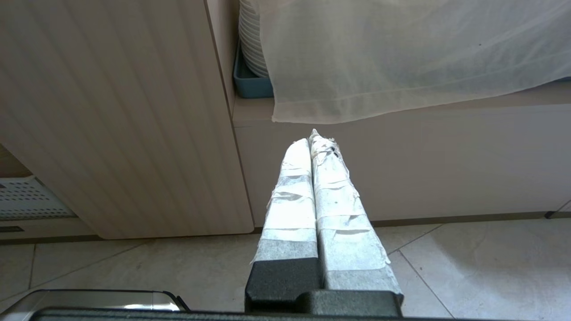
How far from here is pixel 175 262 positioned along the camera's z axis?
2.475 ft

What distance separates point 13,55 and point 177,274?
1.847 ft

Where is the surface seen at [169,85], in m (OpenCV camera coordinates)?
(-0.175, -0.116, 0.424)

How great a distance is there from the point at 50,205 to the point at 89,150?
315 millimetres

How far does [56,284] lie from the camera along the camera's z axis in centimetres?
73.3

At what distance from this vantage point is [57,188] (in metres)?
0.591

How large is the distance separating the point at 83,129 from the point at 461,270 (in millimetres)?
872

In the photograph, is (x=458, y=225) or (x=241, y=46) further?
(x=458, y=225)

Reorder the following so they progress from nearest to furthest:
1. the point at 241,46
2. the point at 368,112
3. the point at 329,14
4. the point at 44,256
the point at 329,14, the point at 368,112, the point at 241,46, the point at 44,256

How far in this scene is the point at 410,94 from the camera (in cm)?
49.9

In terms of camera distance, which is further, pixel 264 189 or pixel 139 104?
pixel 264 189

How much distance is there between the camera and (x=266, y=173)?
601mm

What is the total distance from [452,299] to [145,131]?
75.1cm

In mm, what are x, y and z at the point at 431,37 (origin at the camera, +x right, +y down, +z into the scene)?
(229, -202, 453)

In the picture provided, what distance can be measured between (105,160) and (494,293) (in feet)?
2.956

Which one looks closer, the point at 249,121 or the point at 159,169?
the point at 249,121

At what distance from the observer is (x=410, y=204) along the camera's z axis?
70.9 cm

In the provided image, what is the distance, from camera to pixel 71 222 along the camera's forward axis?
734mm

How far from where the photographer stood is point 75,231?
75.9 centimetres

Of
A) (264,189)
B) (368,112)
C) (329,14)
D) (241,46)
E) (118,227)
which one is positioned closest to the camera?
(329,14)

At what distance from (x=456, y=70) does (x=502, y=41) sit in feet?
0.256

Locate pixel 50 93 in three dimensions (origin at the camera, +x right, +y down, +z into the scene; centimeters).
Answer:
(-35.9, -10.6, 42.8)

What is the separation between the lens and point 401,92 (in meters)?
0.500
